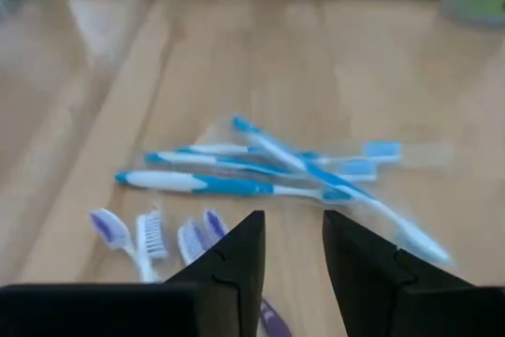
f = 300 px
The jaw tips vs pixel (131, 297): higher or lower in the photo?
Higher.
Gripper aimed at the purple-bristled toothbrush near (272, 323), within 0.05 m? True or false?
False.
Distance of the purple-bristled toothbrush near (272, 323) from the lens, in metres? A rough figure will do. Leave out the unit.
0.17
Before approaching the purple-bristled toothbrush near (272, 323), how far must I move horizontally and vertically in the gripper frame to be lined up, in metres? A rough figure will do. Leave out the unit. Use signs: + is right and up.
[-0.01, -0.08]
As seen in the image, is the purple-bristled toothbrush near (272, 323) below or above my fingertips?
Below.
